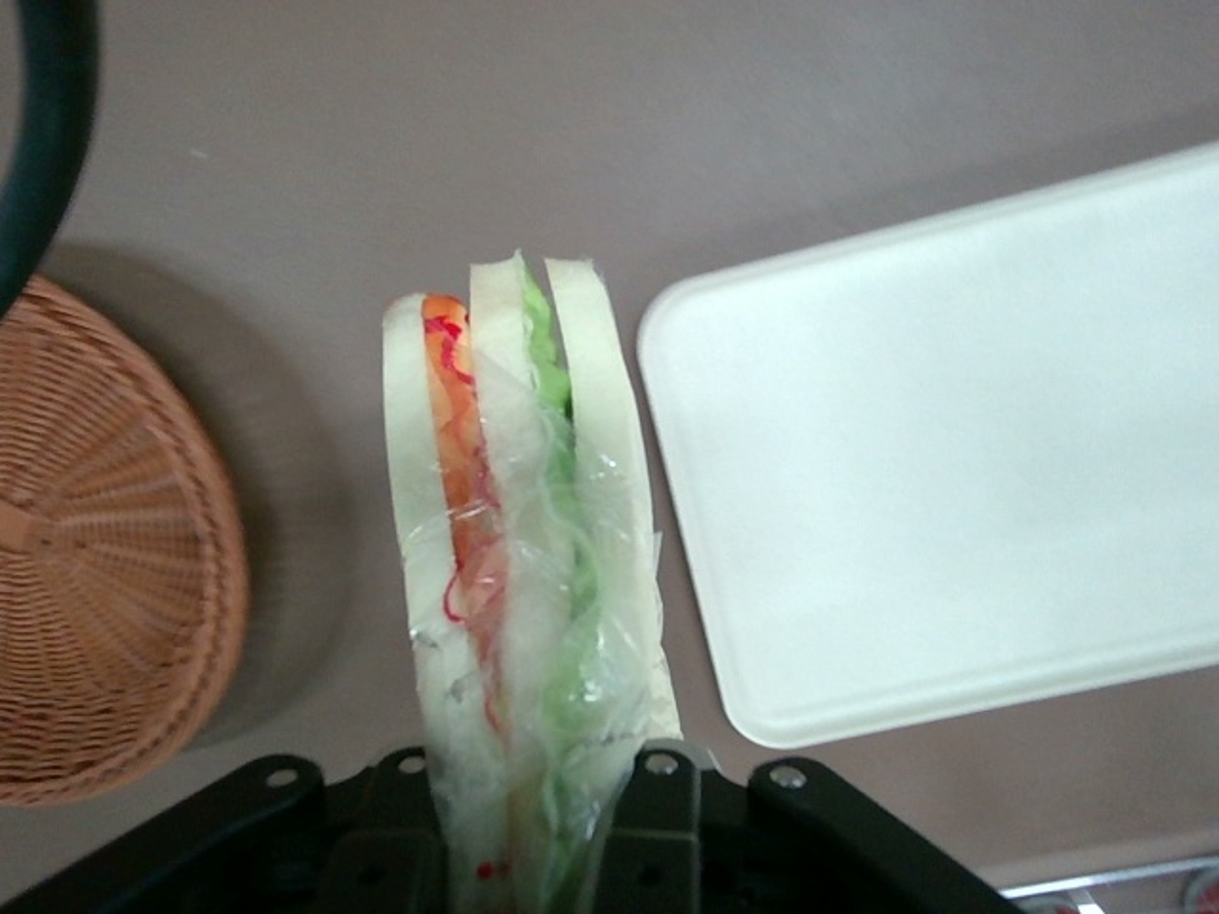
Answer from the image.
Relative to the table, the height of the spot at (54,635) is 0.6 inches.
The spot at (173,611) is 0.6 inches above the table.
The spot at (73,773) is 1.9 inches above the table.
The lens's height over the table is 15.0 inches.
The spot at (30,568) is 0.6 inches above the table.
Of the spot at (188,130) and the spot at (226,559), the spot at (226,559) is higher.
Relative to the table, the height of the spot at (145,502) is 0.6 inches.
